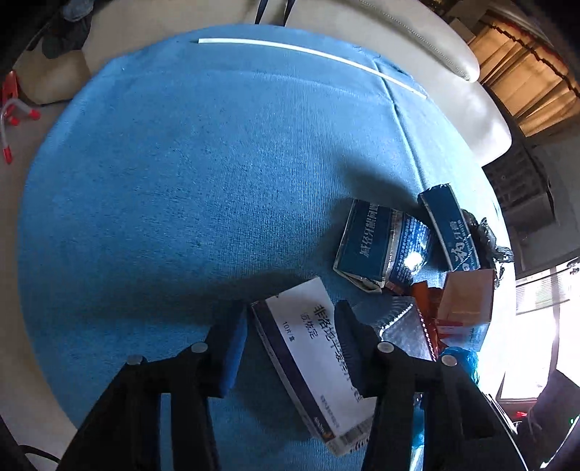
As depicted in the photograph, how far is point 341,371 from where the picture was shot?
0.101 meters

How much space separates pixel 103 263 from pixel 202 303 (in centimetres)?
6.0

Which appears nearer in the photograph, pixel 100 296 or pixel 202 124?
pixel 100 296

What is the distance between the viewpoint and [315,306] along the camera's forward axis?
4.39 inches

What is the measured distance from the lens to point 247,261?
11.7cm

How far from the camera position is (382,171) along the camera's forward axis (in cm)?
18.9

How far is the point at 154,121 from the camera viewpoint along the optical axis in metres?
0.120

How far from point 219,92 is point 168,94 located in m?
0.045

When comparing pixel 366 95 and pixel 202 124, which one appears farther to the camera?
pixel 366 95

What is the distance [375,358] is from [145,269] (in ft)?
0.365

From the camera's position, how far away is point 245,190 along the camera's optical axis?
0.130 meters

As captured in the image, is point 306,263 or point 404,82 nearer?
point 306,263

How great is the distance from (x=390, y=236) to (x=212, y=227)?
0.369 feet

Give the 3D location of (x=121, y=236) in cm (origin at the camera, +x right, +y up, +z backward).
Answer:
(-9.0, 0.7, -9.5)

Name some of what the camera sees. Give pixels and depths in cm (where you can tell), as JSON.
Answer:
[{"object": "silver blister pack", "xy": [405, 326], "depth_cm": 10.7}, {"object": "torn blue carton", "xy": [384, 246], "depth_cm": 13.7}, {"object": "blue cloth", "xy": [163, 188], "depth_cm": 11.1}, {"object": "thin white strip", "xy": [319, 54]}]

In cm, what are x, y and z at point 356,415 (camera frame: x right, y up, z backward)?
(3.6, -9.0, -9.2)

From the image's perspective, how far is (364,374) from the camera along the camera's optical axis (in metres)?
0.066

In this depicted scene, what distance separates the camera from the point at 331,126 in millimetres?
183
